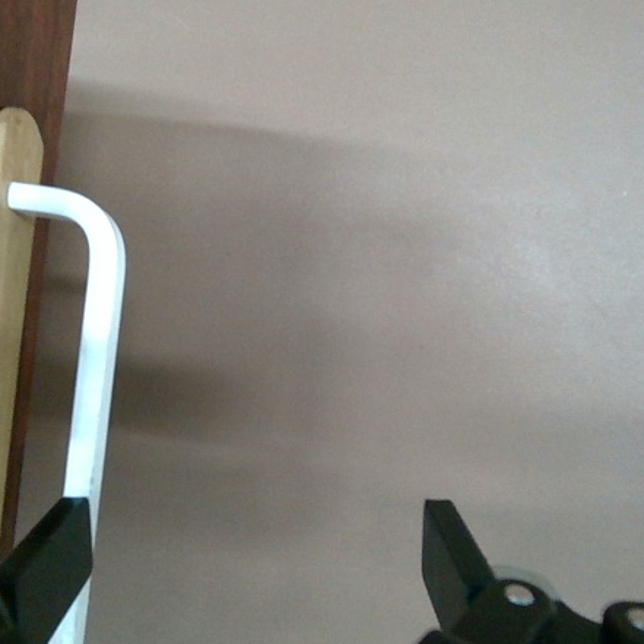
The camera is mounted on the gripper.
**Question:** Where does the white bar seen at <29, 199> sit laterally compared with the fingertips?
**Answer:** 6.0 cm to the left

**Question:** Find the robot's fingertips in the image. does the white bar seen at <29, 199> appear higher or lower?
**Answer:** higher

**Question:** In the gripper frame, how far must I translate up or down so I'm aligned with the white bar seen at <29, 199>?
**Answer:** 9.4 cm up

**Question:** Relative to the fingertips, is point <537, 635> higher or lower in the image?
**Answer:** lower

